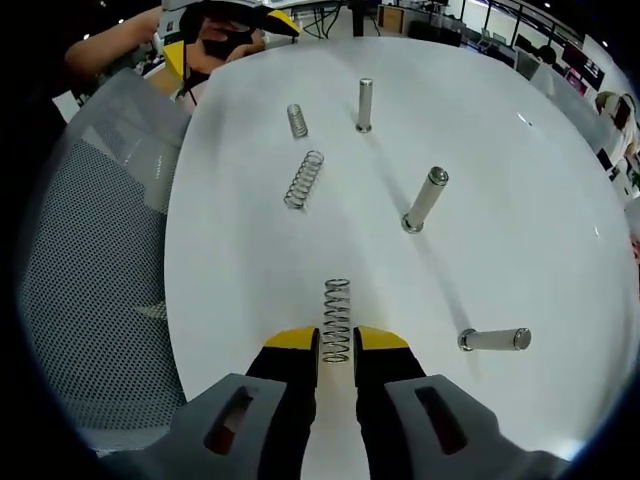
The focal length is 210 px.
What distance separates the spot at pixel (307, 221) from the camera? 6.1 in
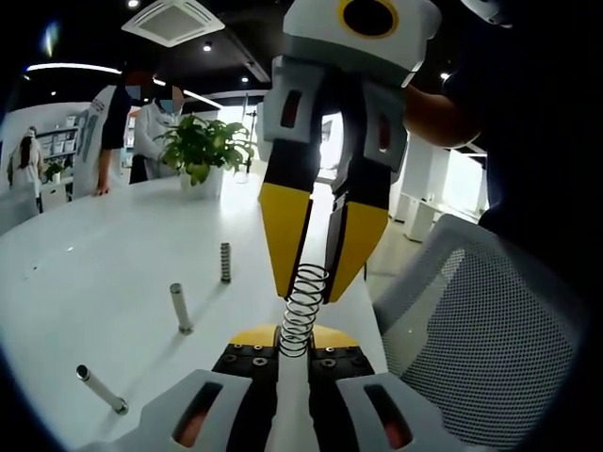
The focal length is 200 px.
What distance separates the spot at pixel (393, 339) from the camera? 8.3 in
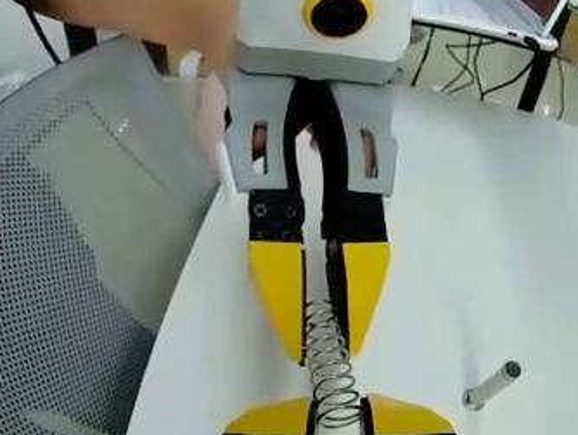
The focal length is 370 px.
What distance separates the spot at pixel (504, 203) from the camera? 13.5 in
